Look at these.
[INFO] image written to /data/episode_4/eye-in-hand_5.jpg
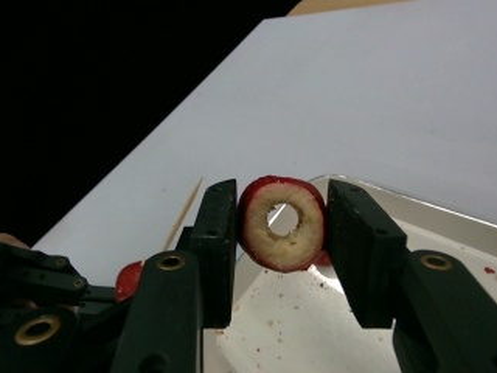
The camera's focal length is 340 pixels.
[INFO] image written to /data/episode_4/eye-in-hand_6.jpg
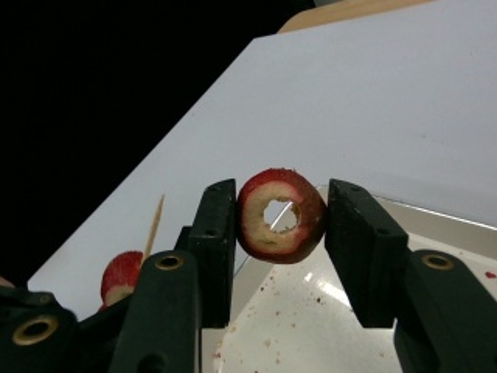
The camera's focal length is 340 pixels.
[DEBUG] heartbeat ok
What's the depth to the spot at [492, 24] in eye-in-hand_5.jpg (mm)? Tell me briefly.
That's 269 mm.
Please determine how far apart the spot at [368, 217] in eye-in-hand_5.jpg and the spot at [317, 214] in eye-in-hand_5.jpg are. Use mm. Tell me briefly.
I get 14 mm.
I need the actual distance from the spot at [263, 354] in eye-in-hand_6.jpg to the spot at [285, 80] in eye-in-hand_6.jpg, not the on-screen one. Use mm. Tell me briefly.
Roughly 320 mm in a straight line.
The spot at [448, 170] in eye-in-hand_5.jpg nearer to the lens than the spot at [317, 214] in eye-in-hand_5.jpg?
no
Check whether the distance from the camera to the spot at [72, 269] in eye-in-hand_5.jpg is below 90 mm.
no
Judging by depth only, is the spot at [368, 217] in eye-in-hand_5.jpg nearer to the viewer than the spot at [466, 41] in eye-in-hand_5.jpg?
yes
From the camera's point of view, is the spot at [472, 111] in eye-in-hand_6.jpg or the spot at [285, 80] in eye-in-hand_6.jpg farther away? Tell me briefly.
That's the spot at [285, 80] in eye-in-hand_6.jpg.
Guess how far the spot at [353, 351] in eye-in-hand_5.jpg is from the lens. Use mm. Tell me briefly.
Close to 170 mm.
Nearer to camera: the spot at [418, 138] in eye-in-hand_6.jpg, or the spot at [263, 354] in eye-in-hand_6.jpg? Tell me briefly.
Pretty sure it's the spot at [263, 354] in eye-in-hand_6.jpg.
